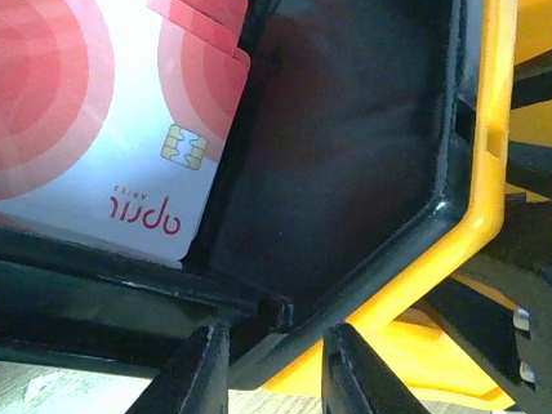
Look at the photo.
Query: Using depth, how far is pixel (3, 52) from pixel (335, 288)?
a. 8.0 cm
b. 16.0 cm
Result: a
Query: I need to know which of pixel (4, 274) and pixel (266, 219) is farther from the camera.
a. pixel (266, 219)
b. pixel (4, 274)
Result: a
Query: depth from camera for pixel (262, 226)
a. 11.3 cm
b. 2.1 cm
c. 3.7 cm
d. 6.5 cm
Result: a
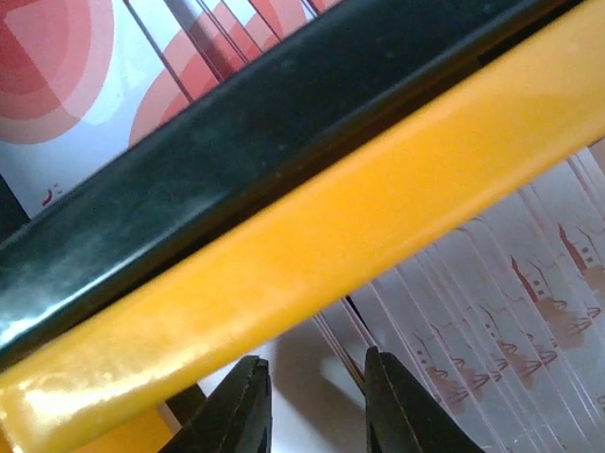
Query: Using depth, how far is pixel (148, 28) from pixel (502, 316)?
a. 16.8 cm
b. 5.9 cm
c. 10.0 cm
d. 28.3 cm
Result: c
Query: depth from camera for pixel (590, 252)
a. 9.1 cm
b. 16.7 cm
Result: a
